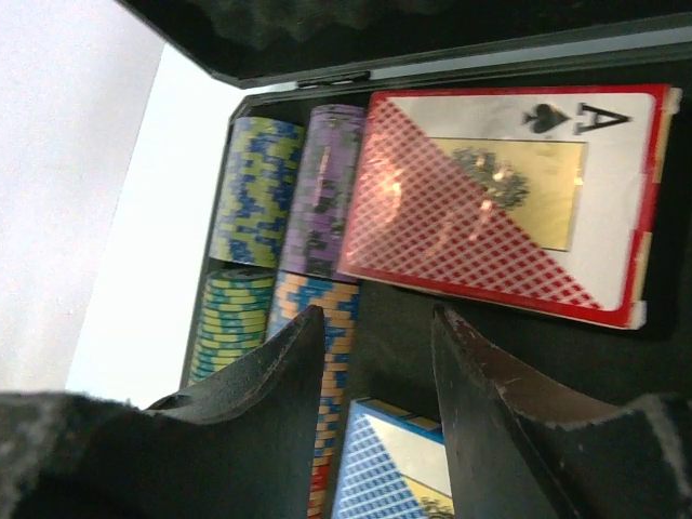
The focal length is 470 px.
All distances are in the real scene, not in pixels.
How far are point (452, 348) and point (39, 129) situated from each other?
46.2 cm

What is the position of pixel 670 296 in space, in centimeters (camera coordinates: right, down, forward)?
(8.4, 1.0, 11.3)

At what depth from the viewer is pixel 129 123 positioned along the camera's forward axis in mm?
463

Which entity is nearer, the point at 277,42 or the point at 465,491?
the point at 465,491

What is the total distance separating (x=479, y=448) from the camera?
0.258 ft

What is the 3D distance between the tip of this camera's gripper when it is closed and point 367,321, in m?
0.03

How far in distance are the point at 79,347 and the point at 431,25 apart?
437 millimetres

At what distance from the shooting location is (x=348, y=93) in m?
0.20

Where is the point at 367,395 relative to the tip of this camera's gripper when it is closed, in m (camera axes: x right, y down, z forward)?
(-0.002, 0.032, 0.022)

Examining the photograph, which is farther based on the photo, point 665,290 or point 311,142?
point 311,142

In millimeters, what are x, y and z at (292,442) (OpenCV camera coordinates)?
(-10, 36, 91)

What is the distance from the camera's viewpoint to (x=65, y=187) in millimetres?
460

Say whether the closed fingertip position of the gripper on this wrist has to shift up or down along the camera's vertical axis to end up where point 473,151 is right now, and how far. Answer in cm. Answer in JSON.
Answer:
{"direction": "up", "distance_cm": 5.1}

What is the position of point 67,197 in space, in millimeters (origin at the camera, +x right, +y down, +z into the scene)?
(-267, -60, 465)

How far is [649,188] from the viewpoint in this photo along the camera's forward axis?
113 mm

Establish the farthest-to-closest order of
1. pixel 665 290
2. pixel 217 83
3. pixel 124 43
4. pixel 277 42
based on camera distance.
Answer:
pixel 124 43, pixel 217 83, pixel 277 42, pixel 665 290

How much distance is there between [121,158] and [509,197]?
0.42m

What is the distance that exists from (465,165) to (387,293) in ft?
0.18

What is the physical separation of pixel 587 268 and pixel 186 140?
13.24 inches

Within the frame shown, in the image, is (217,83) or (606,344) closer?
(606,344)

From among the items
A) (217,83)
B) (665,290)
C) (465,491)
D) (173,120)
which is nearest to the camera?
(465,491)

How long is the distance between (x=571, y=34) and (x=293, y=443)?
0.446 feet

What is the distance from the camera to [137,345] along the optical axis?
0.39 m

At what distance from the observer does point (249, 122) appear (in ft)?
0.70

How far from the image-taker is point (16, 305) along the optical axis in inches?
18.41

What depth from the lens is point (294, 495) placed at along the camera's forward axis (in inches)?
3.77

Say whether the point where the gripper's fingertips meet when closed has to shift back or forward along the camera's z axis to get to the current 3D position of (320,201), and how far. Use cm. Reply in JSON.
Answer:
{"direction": "forward", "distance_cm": 3.0}
